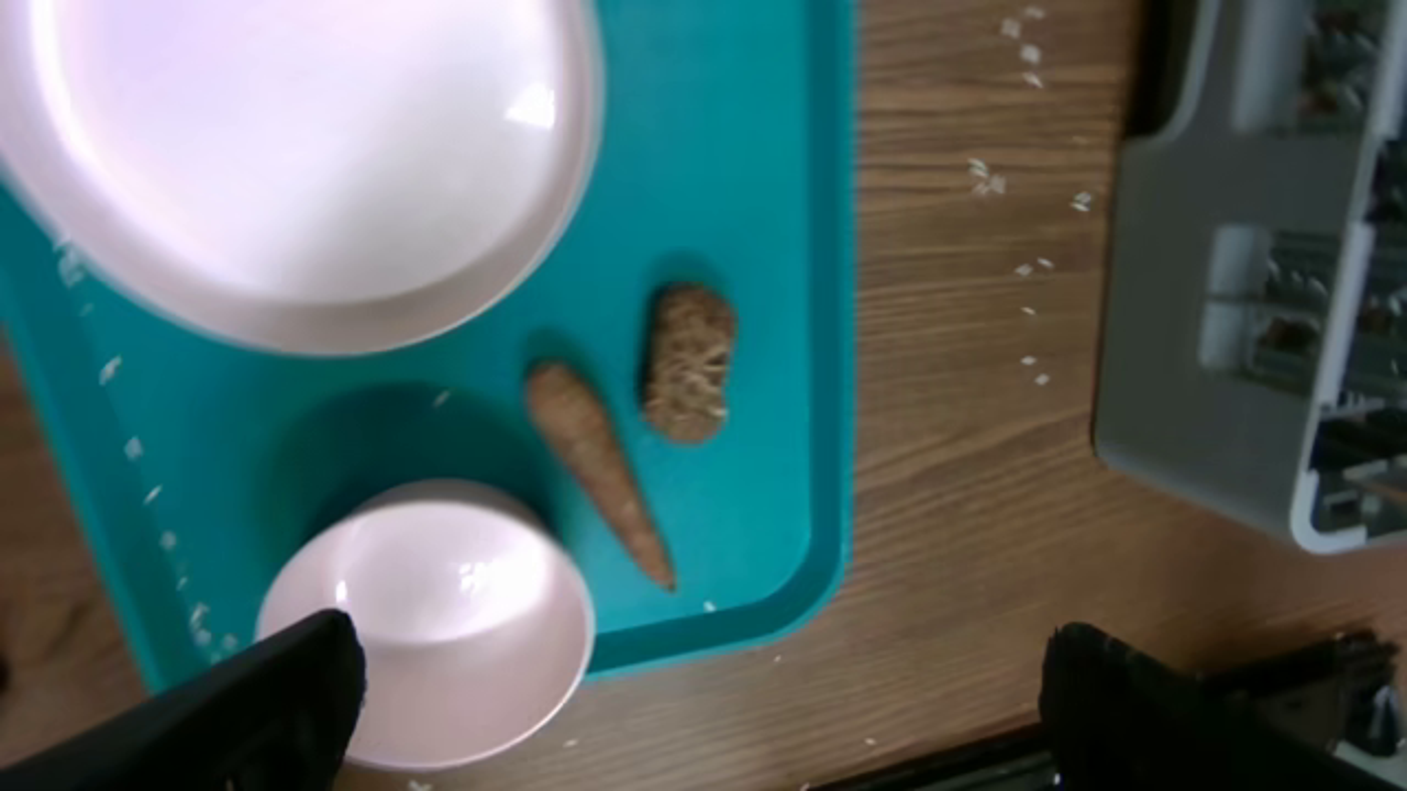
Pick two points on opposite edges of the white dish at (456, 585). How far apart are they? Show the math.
Real size: about 11.7 cm
Edges: (353, 515), (520, 741)
Apparent size = sqrt((520 - 353)^2 + (741 - 515)^2) = 281 px
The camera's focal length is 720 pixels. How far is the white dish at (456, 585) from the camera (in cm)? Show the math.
Distance = focal length * real size / apparent size = 720 * 11.7 / 281 = 30.0 cm
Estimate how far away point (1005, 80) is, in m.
0.31
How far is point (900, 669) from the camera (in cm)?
39.4
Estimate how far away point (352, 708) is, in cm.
9.5
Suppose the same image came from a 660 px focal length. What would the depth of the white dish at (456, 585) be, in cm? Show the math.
Distance = focal length * real size / apparent size = 660 * 11.7 / 281 = 27.5 cm
